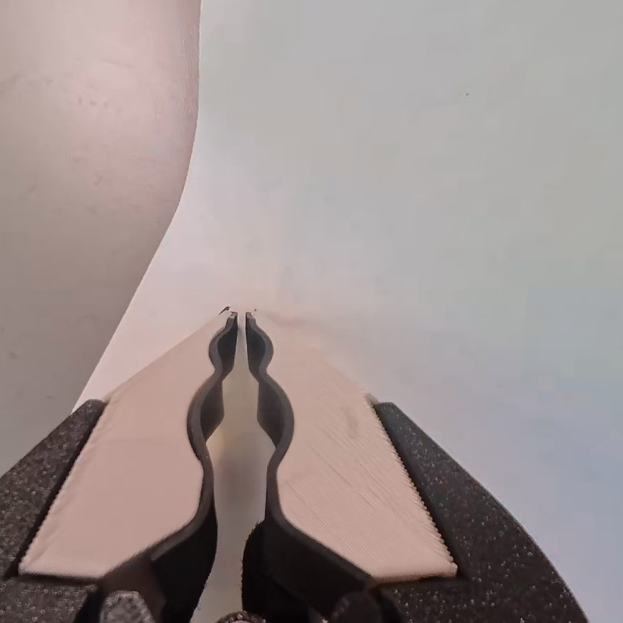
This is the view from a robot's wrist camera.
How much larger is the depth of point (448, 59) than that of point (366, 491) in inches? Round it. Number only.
5
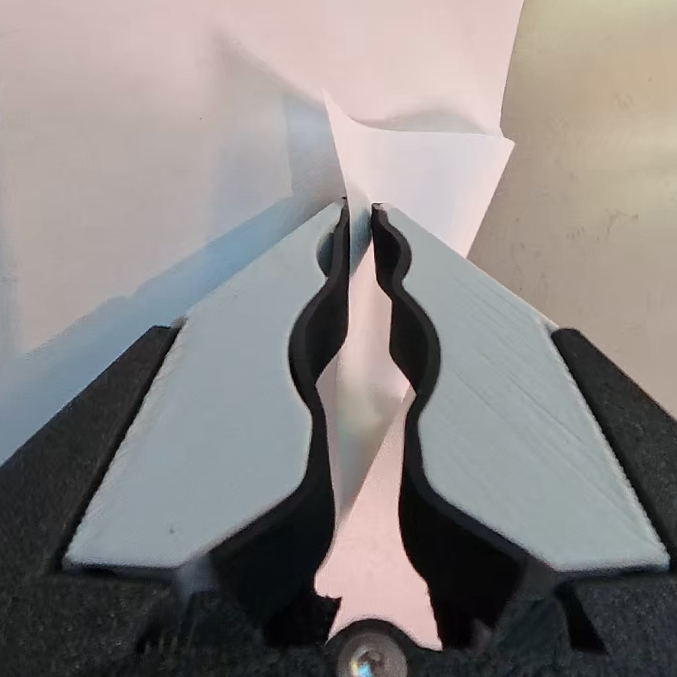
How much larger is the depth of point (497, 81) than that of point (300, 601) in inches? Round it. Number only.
2
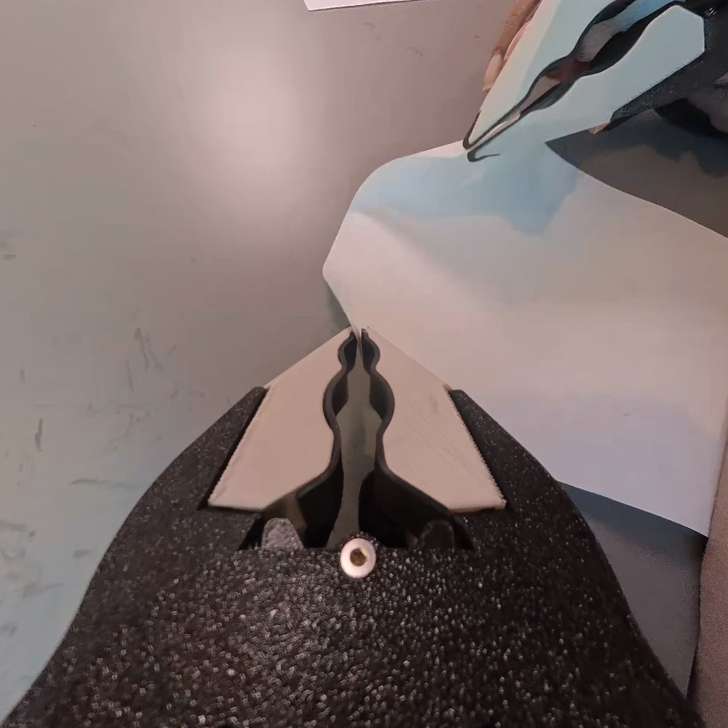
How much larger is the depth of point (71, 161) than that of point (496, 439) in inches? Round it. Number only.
4
